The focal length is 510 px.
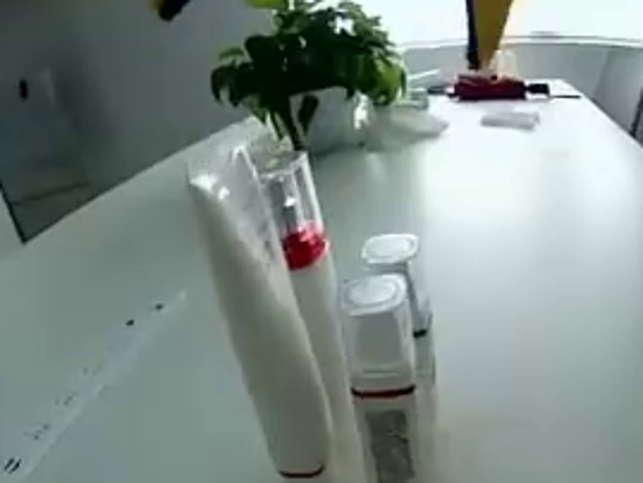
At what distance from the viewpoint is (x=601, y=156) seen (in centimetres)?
73.2

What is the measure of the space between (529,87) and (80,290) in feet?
4.29

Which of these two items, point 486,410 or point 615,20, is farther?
point 615,20

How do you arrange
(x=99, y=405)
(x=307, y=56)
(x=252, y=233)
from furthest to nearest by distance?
(x=307, y=56)
(x=99, y=405)
(x=252, y=233)

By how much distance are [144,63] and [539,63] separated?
6.678ft

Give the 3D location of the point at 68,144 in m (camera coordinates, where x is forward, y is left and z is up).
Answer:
(2.852, 1.543, 0.674)

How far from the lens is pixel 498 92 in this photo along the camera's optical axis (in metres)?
1.36

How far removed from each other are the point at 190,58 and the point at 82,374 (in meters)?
2.46

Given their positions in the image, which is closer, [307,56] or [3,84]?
[307,56]

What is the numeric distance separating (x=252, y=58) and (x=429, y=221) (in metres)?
0.54

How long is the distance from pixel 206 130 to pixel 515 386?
260.4 centimetres

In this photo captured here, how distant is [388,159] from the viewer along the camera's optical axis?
862 millimetres

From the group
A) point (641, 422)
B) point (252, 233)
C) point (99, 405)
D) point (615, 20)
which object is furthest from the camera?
point (615, 20)

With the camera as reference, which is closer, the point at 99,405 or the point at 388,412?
the point at 388,412

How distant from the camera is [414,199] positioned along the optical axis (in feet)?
2.13

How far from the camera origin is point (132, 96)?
2.72m

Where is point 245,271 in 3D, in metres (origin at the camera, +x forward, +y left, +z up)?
(0.182, 0.028, -0.011)

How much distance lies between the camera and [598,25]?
1.99 meters

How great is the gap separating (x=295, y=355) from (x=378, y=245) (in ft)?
0.23

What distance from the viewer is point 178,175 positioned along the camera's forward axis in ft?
3.69

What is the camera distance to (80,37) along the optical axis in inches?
104.19

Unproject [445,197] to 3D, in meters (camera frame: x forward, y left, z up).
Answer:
(0.638, -0.158, 0.061)

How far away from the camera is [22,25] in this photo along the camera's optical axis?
2704mm
